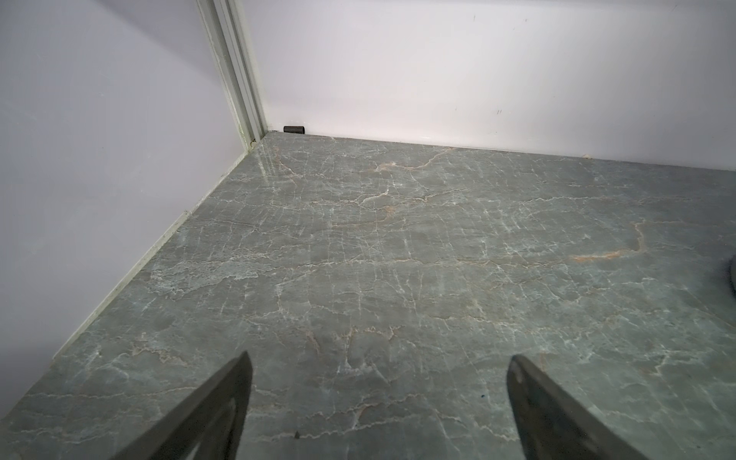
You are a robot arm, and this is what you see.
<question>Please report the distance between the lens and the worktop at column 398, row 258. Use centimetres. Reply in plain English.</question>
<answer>The distance from the camera to the worktop at column 398, row 258 is 25 centimetres.</answer>
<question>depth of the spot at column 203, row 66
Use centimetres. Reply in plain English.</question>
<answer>Measured from the camera, the spot at column 203, row 66 is 35 centimetres away.</answer>
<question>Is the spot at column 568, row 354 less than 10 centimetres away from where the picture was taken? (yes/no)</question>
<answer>No.</answer>
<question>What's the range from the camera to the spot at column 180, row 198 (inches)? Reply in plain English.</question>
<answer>The camera sees the spot at column 180, row 198 at a depth of 13 inches.</answer>
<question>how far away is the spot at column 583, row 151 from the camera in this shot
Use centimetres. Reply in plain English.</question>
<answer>The spot at column 583, row 151 lies at roughly 40 centimetres from the camera.</answer>
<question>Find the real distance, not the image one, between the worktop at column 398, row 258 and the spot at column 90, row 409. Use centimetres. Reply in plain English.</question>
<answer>The worktop at column 398, row 258 and the spot at column 90, row 409 sit about 24 centimetres from each other.</answer>
